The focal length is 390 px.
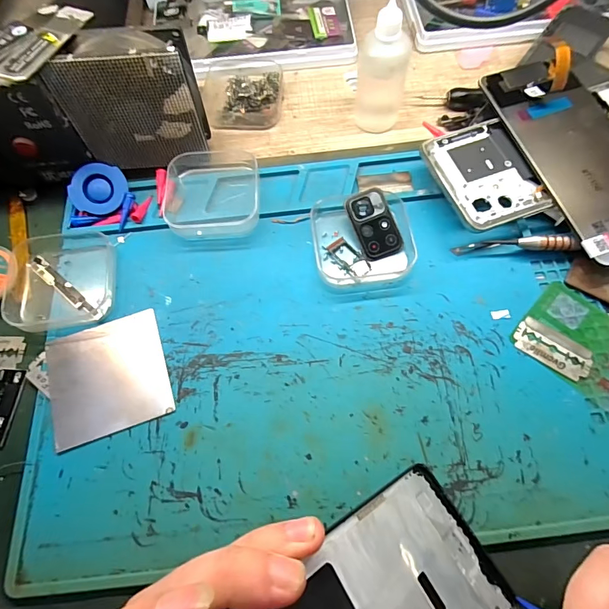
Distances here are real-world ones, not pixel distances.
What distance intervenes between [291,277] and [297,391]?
7.4 centimetres

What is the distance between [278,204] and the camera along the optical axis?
0.271 m

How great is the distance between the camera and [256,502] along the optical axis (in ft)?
0.662

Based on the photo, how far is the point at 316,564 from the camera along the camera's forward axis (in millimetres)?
142

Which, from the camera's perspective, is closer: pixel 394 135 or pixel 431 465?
pixel 431 465

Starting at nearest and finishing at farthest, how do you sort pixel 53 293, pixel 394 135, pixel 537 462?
pixel 537 462, pixel 53 293, pixel 394 135

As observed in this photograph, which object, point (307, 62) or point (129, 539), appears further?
point (307, 62)

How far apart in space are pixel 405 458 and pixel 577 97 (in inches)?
10.86

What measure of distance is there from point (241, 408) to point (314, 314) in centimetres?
7.1

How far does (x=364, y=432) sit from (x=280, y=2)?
388 mm

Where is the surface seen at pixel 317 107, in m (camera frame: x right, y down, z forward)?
(0.011, -0.162, 0.319)

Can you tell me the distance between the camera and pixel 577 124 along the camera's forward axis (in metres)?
0.267

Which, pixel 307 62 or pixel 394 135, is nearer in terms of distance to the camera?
pixel 394 135

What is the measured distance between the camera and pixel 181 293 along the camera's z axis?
25.1cm

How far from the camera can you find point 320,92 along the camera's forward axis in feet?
1.066

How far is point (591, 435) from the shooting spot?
8.19 inches

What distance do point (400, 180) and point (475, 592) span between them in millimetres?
241

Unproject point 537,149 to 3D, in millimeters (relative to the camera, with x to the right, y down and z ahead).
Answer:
(154, -103, 258)

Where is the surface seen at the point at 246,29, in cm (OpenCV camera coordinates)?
(-5.2, -24.8, 35.0)

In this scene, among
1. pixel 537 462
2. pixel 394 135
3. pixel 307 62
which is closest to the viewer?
pixel 537 462

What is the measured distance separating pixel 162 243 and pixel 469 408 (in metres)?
0.221

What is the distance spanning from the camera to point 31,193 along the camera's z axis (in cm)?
28.2

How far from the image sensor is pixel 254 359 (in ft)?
0.762
